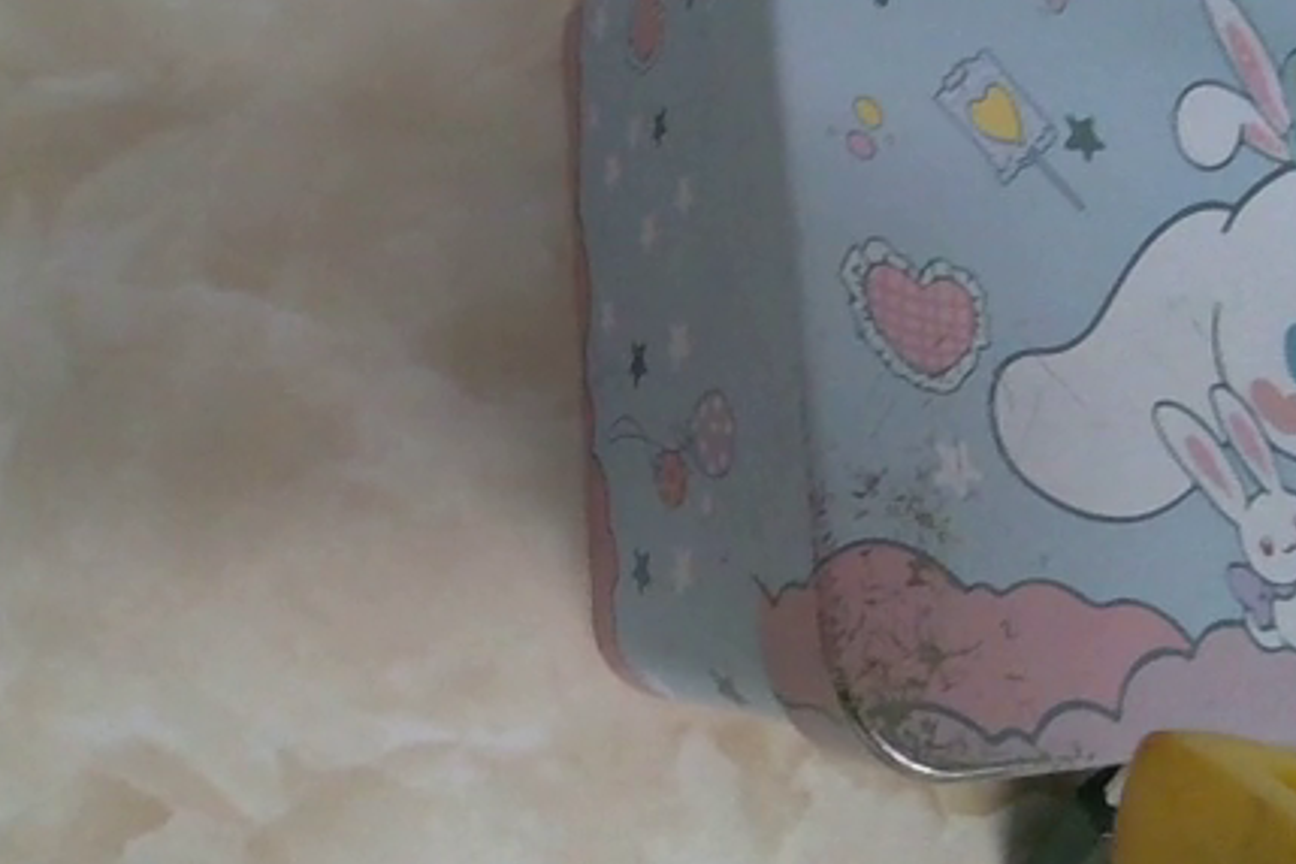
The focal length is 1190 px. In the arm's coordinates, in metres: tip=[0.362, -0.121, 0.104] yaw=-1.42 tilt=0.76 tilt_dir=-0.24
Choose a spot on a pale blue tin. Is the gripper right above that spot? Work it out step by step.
Pale blue tin: at (1083, 219)
Spot straight below the gripper: (321, 713)
Offset right in the picture ≈ 0.075 m
Offset up in the picture ≈ 0.060 m
Picture right, in the arm's axes = (cos(yaw), sin(yaw)) = (cos(-1.42), sin(-1.42)) = (0.150, -0.989)
Picture up, in the arm's axes = (-sin(yaw), cos(yaw)) = (0.989, 0.150)
Move = offset right × picture right + offset up × picture up = 0.075 × (0.150, -0.989) + 0.060 × (0.989, 0.150) = (0.071, -0.065) m
New position = tip + move = (0.362, -0.121) + (0.071, -0.065) = (0.433, -0.186) m
Distance to move = √(0.071² + (-0.065)²) = 0.096 m
Lined up (within 0.02 m)? 0.096 ≥ 0.02, so no
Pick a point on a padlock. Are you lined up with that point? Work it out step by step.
Padlock: at (1064, 856)
Spot straight below the gripper: (321, 713)
Offset right in the picture ≈ 0.119 m
Offset up in the picture ≈ -0.023 m
Picture right, in the arm's axes = (cos(yaw), sin(yaw)) = (cos(-1.42), sin(-1.42)) = (0.150, -0.989)
Picture up, in the arm's axes = (-sin(yaw), cos(yaw)) = (0.989, 0.150)
Move = offset right × picture right + offset up × picture up = 0.119 × (0.150, -0.989) + (-0.023) × (0.989, 0.150) = (-0.005, -0.121) m
New position = tip + move = (0.362, -0.121) + (-0.005, -0.121) = (0.357, -0.242) m
Distance to move = √((-0.005)² + (-0.121)²) = 0.121 m
Lined up (within 0.02 m)? 0.121 ≥ 0.02, so no
